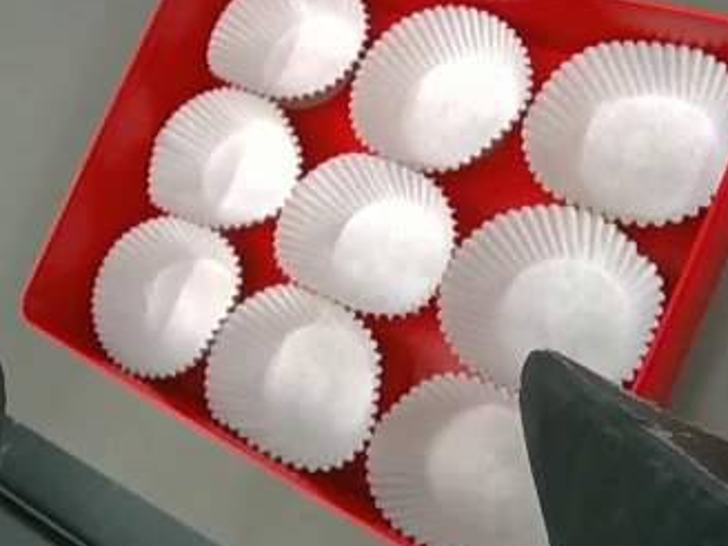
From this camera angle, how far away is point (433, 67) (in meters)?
0.369

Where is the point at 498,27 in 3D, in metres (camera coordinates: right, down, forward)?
(0.053, -0.098, 0.350)

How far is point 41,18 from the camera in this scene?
1.628 ft

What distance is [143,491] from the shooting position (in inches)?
15.68

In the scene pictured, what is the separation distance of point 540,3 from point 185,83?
0.552 feet

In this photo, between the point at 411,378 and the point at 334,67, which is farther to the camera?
the point at 334,67

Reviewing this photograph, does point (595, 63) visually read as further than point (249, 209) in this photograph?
No

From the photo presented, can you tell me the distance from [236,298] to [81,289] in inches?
3.10

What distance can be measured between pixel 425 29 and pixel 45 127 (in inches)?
9.15

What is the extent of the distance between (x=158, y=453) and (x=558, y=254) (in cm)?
20.1

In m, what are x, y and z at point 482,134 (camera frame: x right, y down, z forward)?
(0.046, -0.055, 0.346)

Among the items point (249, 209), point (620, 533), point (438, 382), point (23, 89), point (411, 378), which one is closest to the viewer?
point (620, 533)

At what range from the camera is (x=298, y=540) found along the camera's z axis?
36.4 centimetres

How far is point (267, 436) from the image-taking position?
348 millimetres

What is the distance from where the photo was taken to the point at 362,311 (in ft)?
1.133

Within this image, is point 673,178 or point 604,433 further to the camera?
point 673,178

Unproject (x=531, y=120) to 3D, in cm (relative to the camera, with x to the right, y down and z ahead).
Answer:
(6.3, -5.8, 33.8)

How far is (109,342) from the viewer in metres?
0.383

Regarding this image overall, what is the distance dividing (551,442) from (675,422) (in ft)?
0.091

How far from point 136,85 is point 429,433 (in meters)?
0.199

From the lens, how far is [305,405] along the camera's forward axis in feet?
1.152

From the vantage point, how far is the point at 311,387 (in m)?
0.353

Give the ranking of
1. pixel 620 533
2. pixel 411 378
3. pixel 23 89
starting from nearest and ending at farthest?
pixel 620 533 → pixel 411 378 → pixel 23 89
